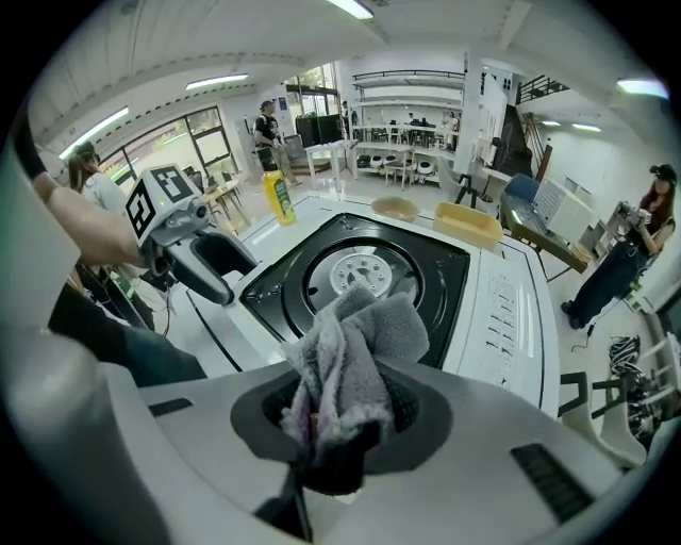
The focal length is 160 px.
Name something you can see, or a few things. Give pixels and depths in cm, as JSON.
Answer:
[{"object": "portable stove", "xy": [367, 271], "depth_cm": 18.7}, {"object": "grey cloth", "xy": [358, 347], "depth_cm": 9.6}]

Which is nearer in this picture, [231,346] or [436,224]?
[231,346]

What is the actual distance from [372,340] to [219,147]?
18.191 feet

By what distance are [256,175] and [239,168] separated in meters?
0.566

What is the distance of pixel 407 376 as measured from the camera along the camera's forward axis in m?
0.073

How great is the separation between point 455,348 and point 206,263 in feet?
0.900

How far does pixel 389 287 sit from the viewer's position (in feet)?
0.561

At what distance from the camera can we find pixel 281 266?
0.681 ft

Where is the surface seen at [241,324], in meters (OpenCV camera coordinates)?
(-0.112, 0.053, 0.154)

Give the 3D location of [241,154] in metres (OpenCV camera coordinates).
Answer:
(-2.736, -3.198, 3.235)

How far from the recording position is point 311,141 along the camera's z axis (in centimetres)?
217.1

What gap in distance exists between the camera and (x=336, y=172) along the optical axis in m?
2.565

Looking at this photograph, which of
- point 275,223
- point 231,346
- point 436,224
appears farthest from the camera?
point 275,223

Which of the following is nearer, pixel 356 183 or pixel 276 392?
pixel 276 392

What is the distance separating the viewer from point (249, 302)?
0.566ft

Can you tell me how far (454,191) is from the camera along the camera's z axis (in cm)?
109.4

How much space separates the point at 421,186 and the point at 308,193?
281.9 centimetres

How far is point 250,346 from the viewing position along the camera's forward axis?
0.214m
